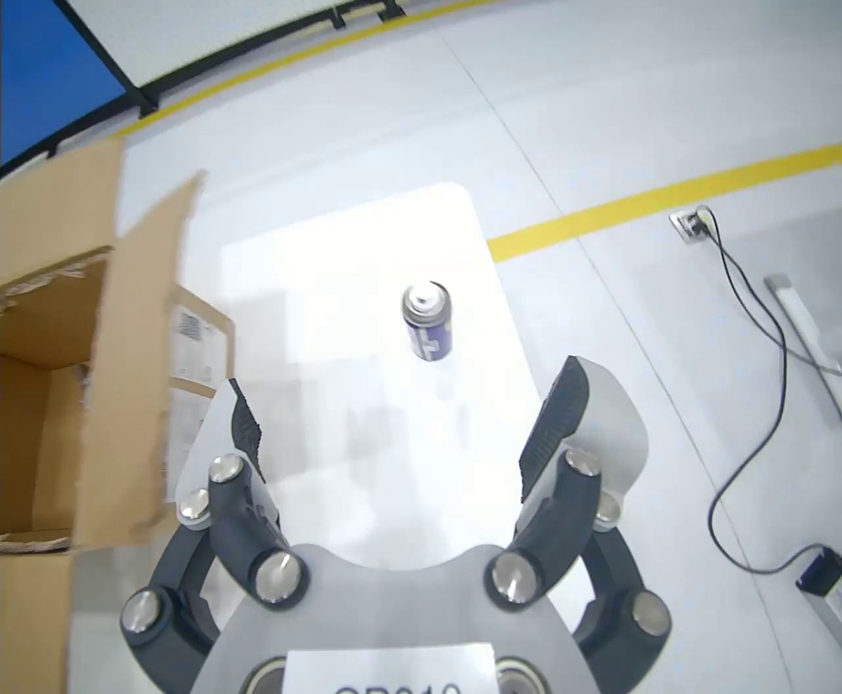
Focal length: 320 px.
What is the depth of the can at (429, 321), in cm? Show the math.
Actual span ≈ 4.0 cm
Edges: (404, 321), (451, 321)
Apparent span = 451 - 404 = 47 px
Distance = focal length · actual span / apparent span = 320 · 4.0 / 47 = 27.2 cm
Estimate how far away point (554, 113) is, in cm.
122.1
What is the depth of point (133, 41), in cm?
137.4
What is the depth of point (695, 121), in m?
1.121
